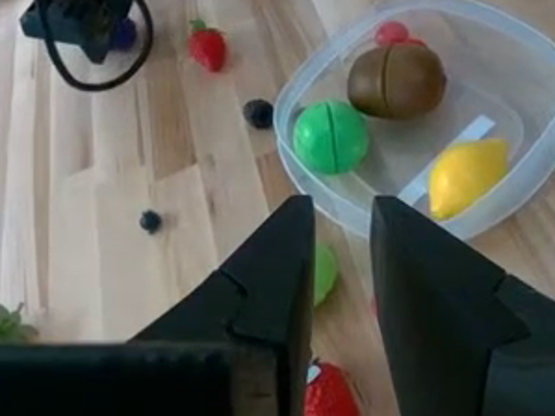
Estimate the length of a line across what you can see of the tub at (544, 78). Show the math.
Actual span ≈ 19.4 cm
Edges: (331, 216), (524, 23)
Span in pixels = √((524 − 331)² + (216 − 23)²) = 273 px
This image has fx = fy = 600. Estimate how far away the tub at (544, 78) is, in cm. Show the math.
Depth = focal length × actual span / span in pixels = 600 × 19.4 / 273 = 42.6 cm
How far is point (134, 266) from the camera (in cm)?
42.9
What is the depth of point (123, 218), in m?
0.46
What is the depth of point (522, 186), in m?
0.34
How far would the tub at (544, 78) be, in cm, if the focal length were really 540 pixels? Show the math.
Depth = focal length × actual span / span in pixels = 540 × 19.4 / 273 = 38.4 cm
